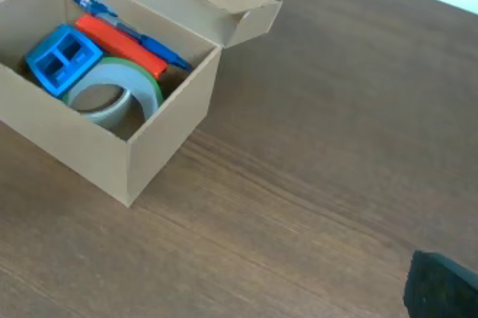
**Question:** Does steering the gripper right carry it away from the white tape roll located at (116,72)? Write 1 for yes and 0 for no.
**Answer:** 1

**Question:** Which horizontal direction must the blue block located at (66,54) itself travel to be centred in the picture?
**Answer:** right

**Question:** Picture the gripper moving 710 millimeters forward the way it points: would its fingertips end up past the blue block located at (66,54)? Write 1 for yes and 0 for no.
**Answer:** 1

